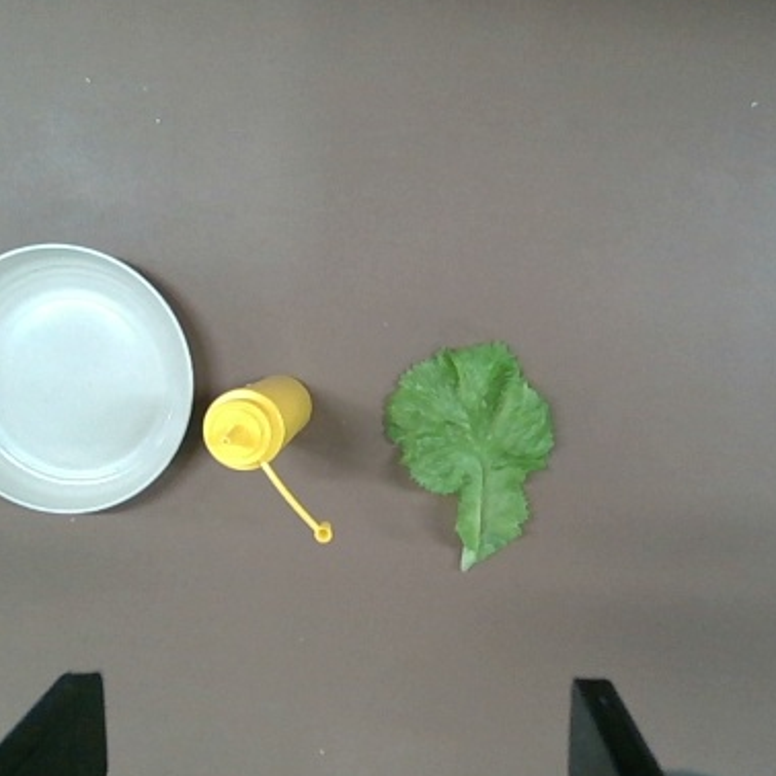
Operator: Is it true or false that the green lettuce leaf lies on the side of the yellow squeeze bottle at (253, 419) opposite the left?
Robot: True
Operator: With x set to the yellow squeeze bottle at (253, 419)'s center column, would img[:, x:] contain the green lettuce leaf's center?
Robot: Yes
